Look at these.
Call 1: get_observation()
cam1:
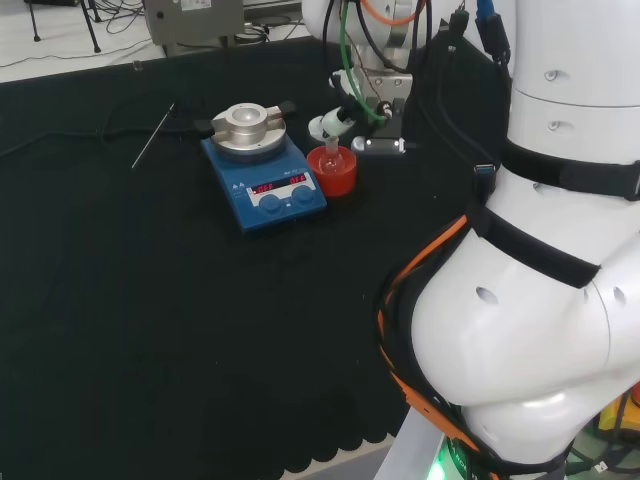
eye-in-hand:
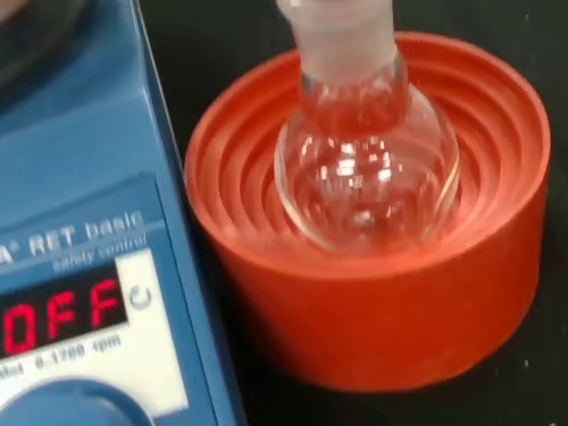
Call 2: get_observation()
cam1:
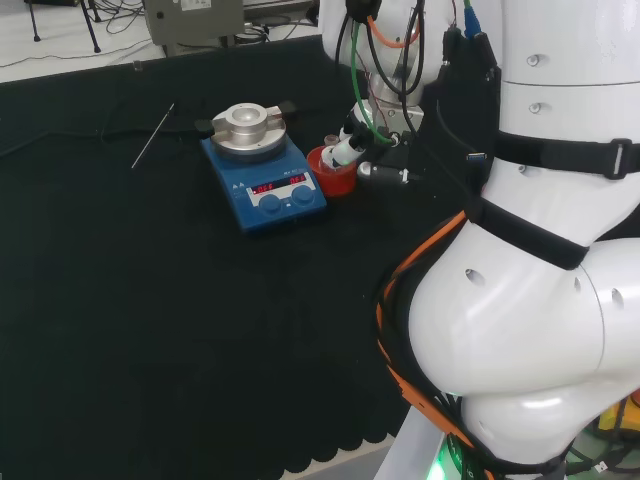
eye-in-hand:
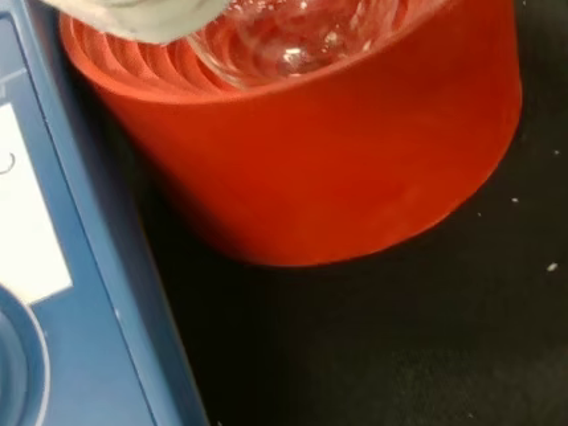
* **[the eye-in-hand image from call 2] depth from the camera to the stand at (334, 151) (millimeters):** 150
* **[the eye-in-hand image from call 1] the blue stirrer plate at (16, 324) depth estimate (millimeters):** 185
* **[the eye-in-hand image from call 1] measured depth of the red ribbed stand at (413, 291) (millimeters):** 182
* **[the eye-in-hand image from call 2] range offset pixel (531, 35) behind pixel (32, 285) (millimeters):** 62
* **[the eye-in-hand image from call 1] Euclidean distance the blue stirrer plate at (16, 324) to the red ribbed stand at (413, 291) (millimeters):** 90
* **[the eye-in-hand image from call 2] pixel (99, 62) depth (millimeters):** 166
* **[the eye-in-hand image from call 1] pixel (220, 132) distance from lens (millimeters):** 227
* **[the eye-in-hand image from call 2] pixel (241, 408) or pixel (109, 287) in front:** pixel (109, 287)
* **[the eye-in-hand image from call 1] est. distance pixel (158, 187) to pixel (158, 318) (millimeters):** 34
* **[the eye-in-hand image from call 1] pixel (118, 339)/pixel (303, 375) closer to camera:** pixel (118, 339)
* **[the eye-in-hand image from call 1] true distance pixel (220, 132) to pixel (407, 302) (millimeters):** 76
